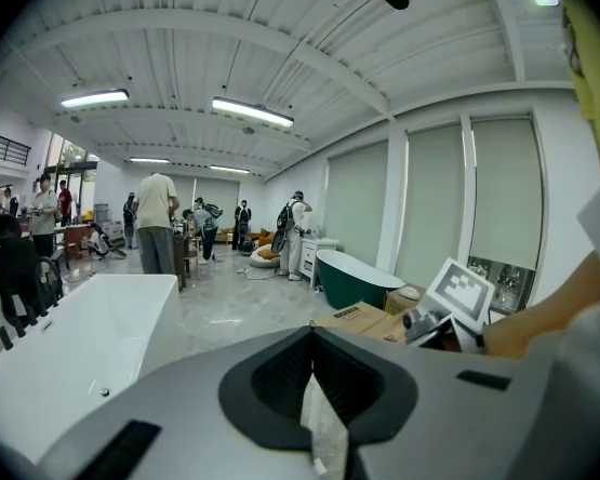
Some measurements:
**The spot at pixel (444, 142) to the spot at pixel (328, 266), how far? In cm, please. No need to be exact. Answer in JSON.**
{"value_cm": 221}

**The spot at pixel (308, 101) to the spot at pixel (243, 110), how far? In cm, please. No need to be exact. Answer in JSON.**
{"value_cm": 97}

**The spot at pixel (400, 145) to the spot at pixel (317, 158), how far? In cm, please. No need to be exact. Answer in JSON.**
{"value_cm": 204}

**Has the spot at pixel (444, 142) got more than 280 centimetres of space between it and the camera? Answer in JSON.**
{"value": false}

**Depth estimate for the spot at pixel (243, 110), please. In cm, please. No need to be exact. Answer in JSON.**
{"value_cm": 188}

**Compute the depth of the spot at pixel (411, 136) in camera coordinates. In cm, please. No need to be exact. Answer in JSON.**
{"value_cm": 183}

